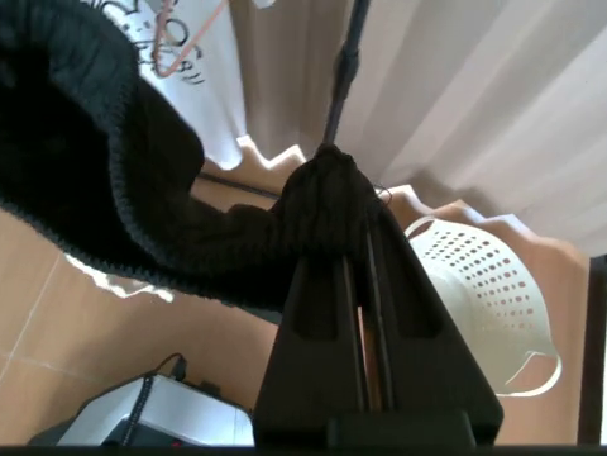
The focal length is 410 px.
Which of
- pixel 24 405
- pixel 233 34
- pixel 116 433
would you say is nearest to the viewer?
pixel 233 34

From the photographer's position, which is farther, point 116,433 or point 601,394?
point 601,394

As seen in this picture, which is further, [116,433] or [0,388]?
[0,388]

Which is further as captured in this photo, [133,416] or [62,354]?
[62,354]

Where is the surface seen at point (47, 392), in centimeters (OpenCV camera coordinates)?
(-69.9, 44.8, 113.4)

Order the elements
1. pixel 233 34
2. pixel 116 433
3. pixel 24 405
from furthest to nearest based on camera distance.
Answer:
pixel 24 405 → pixel 116 433 → pixel 233 34

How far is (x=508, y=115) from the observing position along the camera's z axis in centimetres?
84.3

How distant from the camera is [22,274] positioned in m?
1.227

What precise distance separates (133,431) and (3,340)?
560mm

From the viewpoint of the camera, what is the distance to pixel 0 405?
3.654 feet

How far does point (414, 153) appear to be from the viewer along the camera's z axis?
1.118 m

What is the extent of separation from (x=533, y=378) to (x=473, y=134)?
596mm

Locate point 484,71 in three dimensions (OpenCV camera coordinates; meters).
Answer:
(0.360, -0.311, 0.793)

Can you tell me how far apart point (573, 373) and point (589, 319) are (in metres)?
0.184

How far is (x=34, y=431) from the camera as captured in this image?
110.2 centimetres

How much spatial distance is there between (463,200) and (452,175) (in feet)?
0.649

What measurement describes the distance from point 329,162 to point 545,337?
1066 millimetres

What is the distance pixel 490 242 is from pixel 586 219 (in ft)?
1.276

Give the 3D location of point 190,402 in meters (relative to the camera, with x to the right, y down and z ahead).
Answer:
(-0.255, 0.392, 0.929)

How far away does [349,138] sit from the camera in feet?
3.893

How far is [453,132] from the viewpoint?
1.031 meters

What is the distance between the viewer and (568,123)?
0.856 meters

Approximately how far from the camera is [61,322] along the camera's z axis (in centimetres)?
119.4
